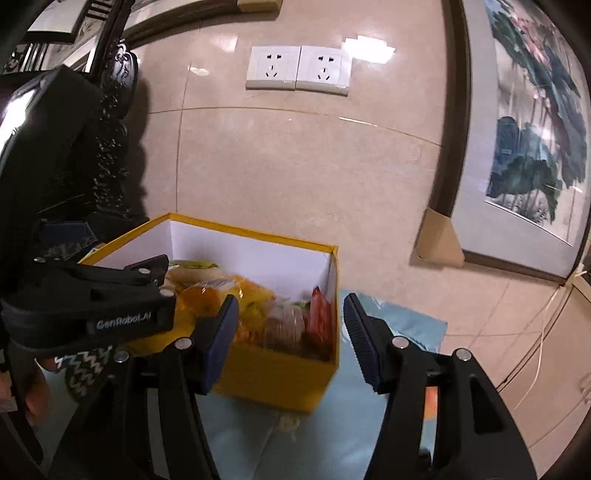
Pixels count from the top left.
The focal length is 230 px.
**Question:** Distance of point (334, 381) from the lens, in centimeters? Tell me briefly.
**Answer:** Along the camera's viewing axis, point (334, 381) is 25.8 centimeters out.

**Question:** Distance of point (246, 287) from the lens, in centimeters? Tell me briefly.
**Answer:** Along the camera's viewing axis, point (246, 287) is 22.0 centimeters out.

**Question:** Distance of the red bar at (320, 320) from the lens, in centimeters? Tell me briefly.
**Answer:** Along the camera's viewing axis, the red bar at (320, 320) is 23.1 centimeters out.

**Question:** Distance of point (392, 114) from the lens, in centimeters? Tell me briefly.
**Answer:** Along the camera's viewing axis, point (392, 114) is 30.2 centimeters out.

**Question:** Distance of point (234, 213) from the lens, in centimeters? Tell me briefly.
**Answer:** Along the camera's viewing axis, point (234, 213) is 41.0 centimeters out.

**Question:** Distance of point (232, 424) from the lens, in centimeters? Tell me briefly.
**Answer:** Along the camera's viewing axis, point (232, 424) is 18.3 centimeters out.

